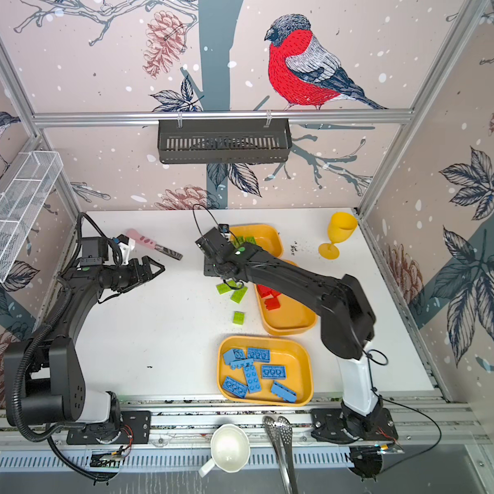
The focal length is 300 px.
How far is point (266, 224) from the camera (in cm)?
121.7
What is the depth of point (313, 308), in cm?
55.7
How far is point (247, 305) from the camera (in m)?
0.971
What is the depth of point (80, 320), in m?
0.548
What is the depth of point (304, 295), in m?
0.563
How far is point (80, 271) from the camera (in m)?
0.639
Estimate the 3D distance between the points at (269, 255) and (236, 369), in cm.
38.5
